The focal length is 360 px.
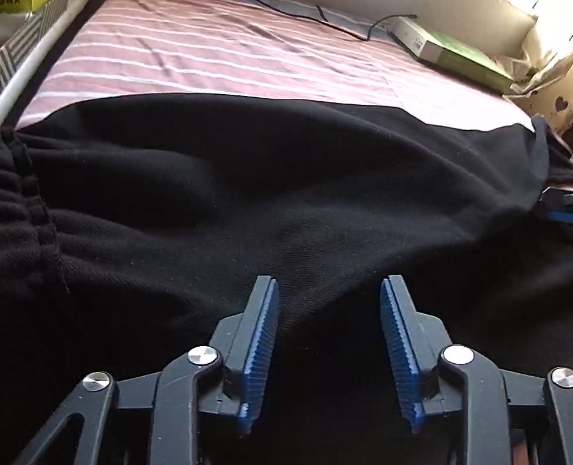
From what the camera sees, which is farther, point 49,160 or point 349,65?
point 349,65

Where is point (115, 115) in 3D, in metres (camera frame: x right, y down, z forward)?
(-0.098, -0.062, 0.180)

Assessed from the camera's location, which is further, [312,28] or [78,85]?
[312,28]

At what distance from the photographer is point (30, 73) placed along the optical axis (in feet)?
0.913

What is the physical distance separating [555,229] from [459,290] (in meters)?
0.188

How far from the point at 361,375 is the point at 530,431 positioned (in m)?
0.115

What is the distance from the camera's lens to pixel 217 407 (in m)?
0.069

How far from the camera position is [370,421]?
15.7 centimetres

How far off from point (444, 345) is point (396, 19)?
71.7cm

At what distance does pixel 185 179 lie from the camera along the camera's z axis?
172 mm

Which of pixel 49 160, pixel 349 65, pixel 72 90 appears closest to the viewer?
pixel 49 160

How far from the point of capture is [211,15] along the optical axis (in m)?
0.427

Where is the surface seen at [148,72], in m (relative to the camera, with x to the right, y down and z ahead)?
(-0.134, -0.145, 0.299)

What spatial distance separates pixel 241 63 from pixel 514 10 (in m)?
0.857

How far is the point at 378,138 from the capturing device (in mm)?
232

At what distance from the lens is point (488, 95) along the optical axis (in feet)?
1.911

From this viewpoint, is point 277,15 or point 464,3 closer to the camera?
point 277,15

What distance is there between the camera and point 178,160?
0.178 metres

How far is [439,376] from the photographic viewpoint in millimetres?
71

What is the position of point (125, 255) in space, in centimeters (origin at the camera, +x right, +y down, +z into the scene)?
(-6.6, 1.1, 13.8)

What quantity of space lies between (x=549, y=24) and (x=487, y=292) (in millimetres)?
958

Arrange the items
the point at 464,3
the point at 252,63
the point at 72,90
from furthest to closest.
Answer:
the point at 464,3 → the point at 252,63 → the point at 72,90
